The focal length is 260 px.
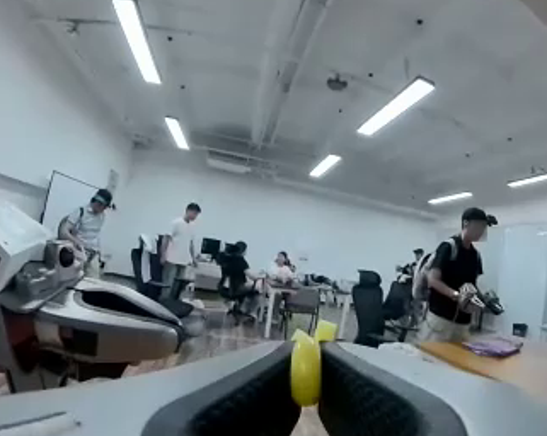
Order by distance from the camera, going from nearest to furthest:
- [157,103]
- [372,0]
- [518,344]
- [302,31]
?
1. [518,344]
2. [372,0]
3. [302,31]
4. [157,103]

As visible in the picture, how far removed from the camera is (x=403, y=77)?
281.1 cm

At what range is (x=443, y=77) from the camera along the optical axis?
2582 mm

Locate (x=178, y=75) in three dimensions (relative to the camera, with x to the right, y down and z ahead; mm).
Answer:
(-1412, -2022, 3376)

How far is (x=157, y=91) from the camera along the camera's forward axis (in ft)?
12.35

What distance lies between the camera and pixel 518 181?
3.06 metres

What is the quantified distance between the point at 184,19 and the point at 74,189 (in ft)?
9.47

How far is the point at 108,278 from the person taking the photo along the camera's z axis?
4985 mm

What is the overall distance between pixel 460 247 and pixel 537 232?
3.96 m

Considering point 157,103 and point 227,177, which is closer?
point 157,103

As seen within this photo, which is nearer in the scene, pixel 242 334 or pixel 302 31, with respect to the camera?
pixel 302 31

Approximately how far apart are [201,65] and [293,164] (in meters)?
2.92

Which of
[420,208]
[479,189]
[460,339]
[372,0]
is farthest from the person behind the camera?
[420,208]

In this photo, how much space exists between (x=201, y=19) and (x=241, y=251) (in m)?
3.20

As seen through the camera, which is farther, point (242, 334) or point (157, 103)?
point (157, 103)

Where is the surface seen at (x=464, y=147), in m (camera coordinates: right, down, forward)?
(3.546, -1.338, 3.951)

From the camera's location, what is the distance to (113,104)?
13.660 feet

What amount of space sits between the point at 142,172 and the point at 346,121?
4516 mm

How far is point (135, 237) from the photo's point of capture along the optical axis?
18.068 feet

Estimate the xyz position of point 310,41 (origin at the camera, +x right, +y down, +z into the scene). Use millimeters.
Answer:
(356, -1879, 2395)

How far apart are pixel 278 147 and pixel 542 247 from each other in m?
5.67

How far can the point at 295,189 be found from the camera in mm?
5708

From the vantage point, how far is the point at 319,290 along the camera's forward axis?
3.50 metres
